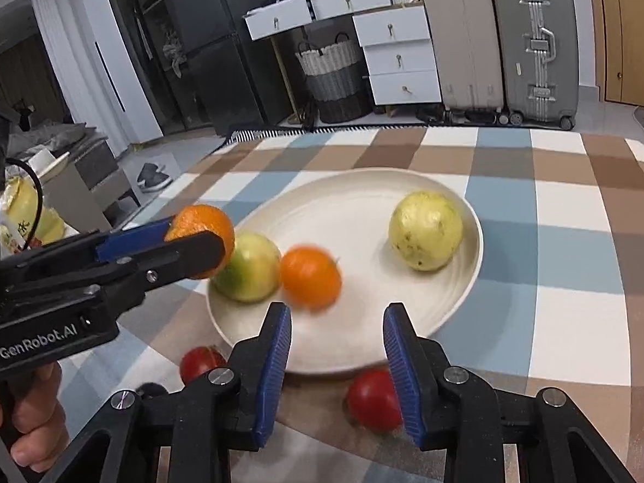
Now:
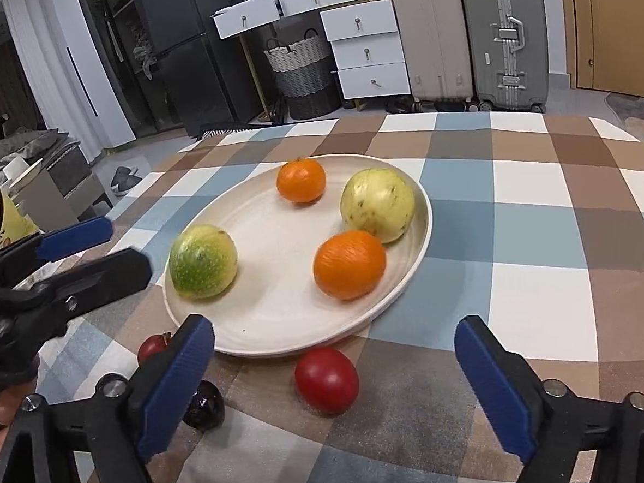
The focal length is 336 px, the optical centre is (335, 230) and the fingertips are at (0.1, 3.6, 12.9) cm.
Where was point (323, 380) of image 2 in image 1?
[376, 399]
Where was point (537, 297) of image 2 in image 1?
[577, 321]
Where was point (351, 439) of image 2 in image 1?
[399, 456]
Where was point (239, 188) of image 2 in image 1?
[283, 197]
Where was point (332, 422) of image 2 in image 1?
[381, 440]
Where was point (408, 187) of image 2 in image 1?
[457, 214]
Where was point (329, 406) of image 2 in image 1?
[380, 424]
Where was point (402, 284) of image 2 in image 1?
[456, 308]
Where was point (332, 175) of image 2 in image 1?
[377, 189]
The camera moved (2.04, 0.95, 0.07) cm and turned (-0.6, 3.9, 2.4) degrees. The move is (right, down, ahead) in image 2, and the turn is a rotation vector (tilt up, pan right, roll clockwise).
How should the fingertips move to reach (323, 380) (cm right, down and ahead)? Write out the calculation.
In image 1: (376, 399)
Lens distortion: too large to triangulate
Estimated depth ≈ 15.0 cm
Right of the camera ≈ -0.5 cm
Down from the camera ≈ 7.2 cm
Offset = (right, down, depth) - fingertips = (-0.5, 7.2, 15.0) - (0.1, 3.6, 12.9) = (-0.6, 3.6, 2.1) cm
Is that point where the fingertips would close? no
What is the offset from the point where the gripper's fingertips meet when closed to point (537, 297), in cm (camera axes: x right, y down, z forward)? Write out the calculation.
In image 1: (577, 321)
Lens distortion: too large to triangulate
Estimated depth ≈ 17.9 cm
Right of the camera ≈ 12.7 cm
Down from the camera ≈ 4.2 cm
Offset = (right, down, depth) - fingertips = (12.7, 4.2, 17.9) - (0.1, 3.6, 12.9) = (12.6, 0.6, 5.0) cm
Is that point where the fingertips would close? no
